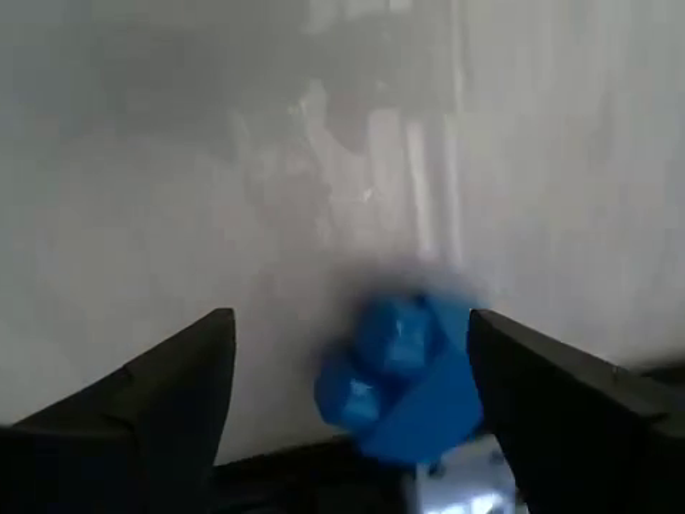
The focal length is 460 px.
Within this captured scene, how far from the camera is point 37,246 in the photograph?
0.15m

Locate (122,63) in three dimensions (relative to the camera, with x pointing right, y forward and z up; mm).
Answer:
(-62, 125, 55)

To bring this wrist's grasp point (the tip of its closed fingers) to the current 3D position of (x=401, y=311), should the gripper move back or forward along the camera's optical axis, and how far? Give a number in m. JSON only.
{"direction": "forward", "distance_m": 0.060}

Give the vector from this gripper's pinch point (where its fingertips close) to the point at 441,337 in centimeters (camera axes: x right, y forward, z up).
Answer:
(3.4, 6.1, -1.1)

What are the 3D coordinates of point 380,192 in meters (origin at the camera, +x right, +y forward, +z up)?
(0.013, 0.163, 0.023)

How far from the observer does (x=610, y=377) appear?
0.07 metres

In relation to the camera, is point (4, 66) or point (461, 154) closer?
point (4, 66)

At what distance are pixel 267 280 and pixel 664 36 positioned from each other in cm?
15.3

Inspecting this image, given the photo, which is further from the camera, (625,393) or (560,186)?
(560,186)

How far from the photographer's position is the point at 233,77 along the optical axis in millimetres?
133

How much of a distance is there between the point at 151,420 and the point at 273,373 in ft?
0.47

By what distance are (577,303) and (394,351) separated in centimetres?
9.7

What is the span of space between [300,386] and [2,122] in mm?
150

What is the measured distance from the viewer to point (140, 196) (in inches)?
5.77

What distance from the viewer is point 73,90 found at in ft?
0.41

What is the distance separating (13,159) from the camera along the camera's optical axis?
132mm

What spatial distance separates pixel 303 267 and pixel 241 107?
63mm

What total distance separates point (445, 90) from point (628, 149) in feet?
0.25

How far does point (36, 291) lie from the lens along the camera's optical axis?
0.518ft

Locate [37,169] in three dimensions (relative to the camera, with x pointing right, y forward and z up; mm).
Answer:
(-94, 136, 27)

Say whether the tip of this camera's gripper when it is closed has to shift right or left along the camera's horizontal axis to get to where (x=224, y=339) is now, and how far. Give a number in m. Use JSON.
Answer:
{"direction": "left", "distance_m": 0.026}

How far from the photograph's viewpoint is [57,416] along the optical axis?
5.6cm

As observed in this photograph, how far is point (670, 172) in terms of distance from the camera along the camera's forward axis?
18.1cm

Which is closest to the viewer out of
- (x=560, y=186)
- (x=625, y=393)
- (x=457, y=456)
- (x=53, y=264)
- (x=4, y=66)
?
(x=625, y=393)

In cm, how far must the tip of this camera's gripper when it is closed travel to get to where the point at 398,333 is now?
6.0

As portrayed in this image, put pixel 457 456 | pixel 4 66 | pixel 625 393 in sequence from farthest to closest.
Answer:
pixel 457 456 → pixel 4 66 → pixel 625 393

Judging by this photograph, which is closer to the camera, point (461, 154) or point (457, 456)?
point (461, 154)
